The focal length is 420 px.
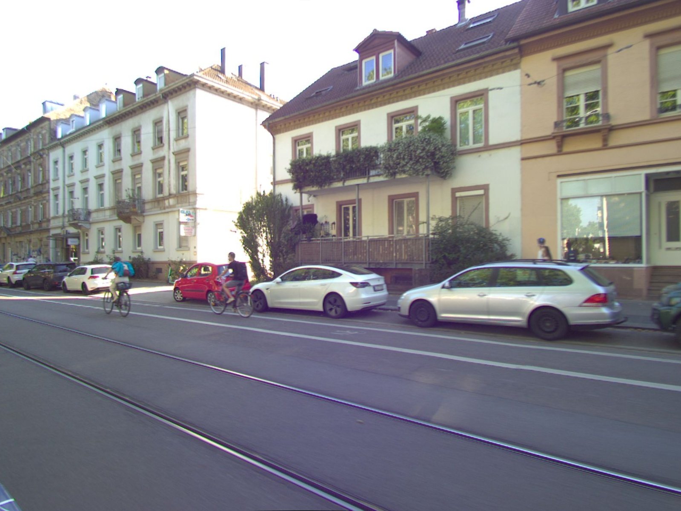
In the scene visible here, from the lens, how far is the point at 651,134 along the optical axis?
12850 millimetres

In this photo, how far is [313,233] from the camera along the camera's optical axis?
19.1 metres

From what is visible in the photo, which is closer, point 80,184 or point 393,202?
point 393,202

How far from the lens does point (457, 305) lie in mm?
9410

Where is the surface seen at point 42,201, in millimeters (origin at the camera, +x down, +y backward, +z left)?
(-5208, -39955, 29572)

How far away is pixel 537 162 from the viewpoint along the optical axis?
1452cm

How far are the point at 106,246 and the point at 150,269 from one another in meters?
6.98

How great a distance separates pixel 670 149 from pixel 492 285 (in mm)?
7792

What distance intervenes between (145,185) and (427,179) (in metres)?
21.8

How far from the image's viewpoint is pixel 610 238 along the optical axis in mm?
13983

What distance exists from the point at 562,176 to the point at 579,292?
7.20 metres

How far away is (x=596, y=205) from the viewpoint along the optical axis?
1369cm

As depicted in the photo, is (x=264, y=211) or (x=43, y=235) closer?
(x=264, y=211)

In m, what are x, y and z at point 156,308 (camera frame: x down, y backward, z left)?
(1.80, -14.28, 6.38)

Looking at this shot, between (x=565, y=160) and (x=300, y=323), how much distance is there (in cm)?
988

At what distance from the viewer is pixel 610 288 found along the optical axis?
8.03 meters

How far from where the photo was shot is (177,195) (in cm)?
2642

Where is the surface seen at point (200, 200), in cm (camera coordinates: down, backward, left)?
(-326, -2544, 859)

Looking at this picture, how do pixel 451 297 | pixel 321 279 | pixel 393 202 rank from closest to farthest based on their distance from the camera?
pixel 451 297
pixel 321 279
pixel 393 202

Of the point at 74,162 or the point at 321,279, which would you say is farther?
the point at 74,162

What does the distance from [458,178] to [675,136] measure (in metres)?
6.08

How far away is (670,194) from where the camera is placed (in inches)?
529

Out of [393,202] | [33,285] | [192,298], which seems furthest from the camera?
[33,285]
